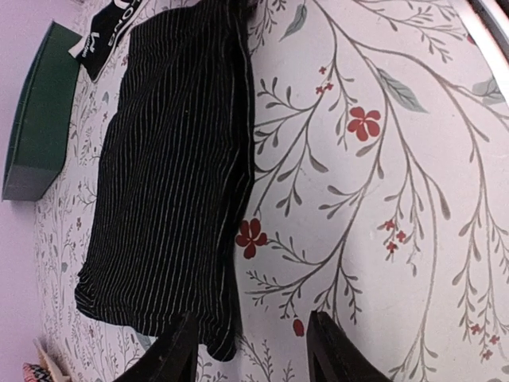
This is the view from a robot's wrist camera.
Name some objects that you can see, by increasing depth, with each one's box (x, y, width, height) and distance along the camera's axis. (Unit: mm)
black striped cloth: [76, 0, 178, 361]; 163 mm
dark green box: [2, 22, 78, 179]; 298 mm

